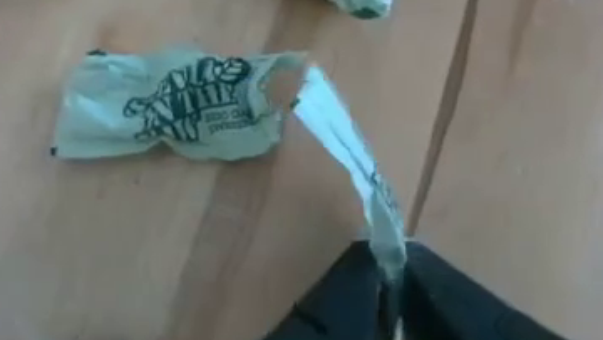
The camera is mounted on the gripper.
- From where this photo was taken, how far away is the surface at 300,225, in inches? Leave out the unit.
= 4.6
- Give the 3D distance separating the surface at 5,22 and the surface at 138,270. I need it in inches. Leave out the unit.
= 2.5
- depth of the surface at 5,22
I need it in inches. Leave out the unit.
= 5.0
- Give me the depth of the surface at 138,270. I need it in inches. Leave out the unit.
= 4.5
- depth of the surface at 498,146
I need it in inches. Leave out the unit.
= 4.8
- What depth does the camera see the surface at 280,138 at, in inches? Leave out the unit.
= 4.8
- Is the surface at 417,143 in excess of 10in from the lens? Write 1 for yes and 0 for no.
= 0
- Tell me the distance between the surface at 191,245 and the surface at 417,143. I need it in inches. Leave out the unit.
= 2.1
